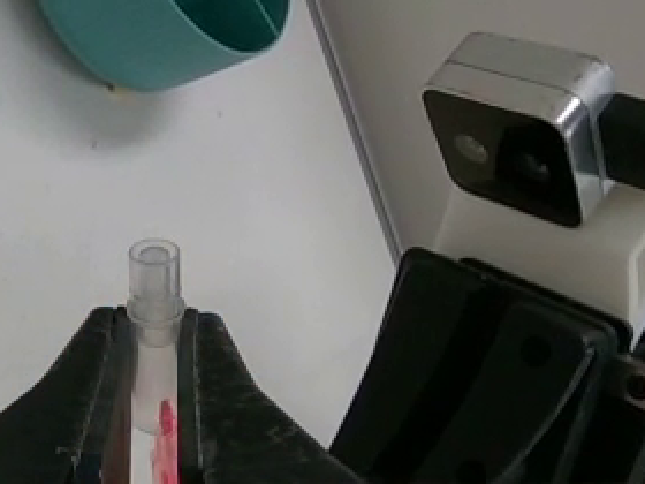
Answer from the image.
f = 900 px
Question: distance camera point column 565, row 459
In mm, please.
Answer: Roughly 226 mm.

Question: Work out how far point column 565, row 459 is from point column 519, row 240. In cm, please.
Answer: Roughly 5.6 cm.

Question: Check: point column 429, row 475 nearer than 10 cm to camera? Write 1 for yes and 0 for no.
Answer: 0

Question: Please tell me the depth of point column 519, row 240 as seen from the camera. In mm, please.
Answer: Roughly 244 mm.

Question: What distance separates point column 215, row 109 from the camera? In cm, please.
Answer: Roughly 62.3 cm.

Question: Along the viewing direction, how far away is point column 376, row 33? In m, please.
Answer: Roughly 0.826 m.

